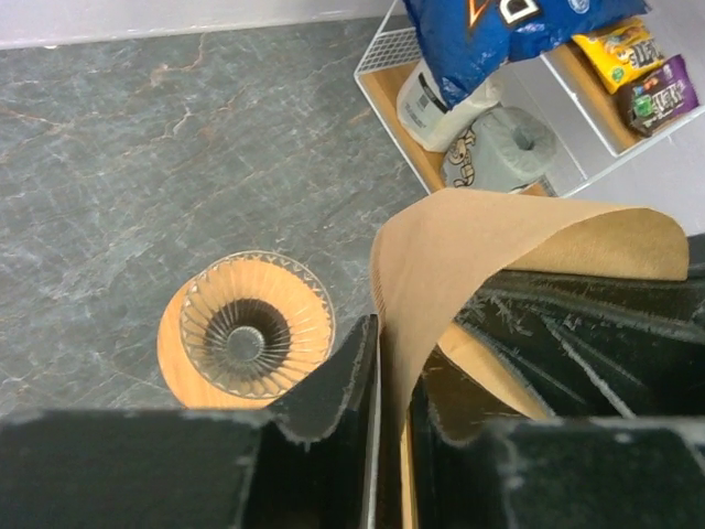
Point (304, 301): less than 90 cm from camera?
a. No b. Yes
=> b.
Could you work out the distance between point (304, 301) and point (7, 266)?
a. 7.6 cm b. 27.8 cm c. 4.0 cm d. 14.6 cm
=> b.
Estimate how far from the lens point (7, 266) is.
a. 15.5 cm b. 26.3 cm c. 44.5 cm d. 9.1 cm
=> c.
What is the distance between the camera and point (49, 292)?
a. 98.7 cm b. 44.9 cm
=> b.
If you measured from the camera, would point (41, 391) or point (522, 312) be closer?
a. point (522, 312) b. point (41, 391)
=> a.
